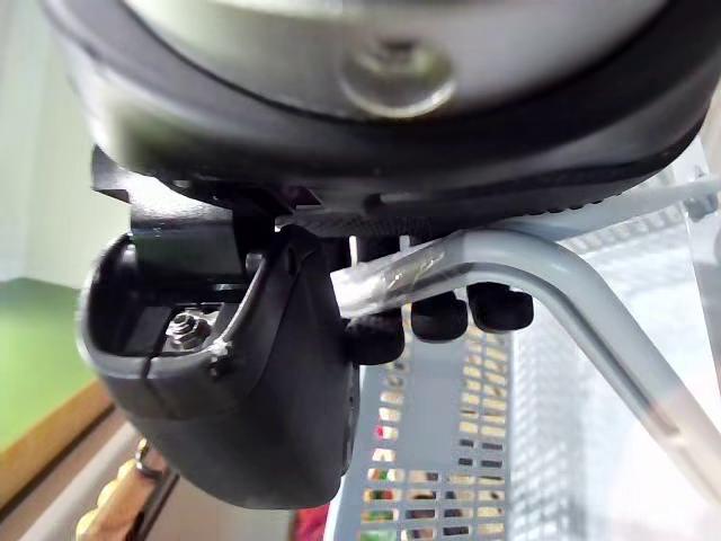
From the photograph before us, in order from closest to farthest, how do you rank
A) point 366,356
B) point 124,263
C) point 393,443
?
point 124,263 < point 366,356 < point 393,443

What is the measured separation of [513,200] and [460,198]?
0.036ft

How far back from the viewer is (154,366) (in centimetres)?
5.0

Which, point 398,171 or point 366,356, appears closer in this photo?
point 398,171

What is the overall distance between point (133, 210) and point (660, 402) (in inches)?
4.72

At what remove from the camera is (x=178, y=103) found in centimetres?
4.5

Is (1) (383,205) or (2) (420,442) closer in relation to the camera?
(1) (383,205)

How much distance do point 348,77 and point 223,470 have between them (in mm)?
71

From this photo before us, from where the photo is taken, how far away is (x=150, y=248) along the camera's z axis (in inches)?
2.45

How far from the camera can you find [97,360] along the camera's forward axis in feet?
0.17

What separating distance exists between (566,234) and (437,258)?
3.1cm

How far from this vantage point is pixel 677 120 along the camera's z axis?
54 millimetres

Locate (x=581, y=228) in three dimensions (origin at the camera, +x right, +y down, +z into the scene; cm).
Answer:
(5.0, -1.1, 7.9)

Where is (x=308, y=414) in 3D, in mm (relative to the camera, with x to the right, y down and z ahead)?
(-12, 29, 71)

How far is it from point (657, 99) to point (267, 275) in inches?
2.66

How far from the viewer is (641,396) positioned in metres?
0.08

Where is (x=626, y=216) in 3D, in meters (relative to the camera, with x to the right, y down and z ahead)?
(0.064, -0.015, 0.084)

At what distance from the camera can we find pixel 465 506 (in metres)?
0.25

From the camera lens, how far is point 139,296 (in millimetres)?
64

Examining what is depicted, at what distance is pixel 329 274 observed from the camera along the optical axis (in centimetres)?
7.8

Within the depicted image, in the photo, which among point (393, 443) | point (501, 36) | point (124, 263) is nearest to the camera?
point (501, 36)

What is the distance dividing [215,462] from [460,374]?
0.742 ft

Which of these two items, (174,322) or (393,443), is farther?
(393,443)
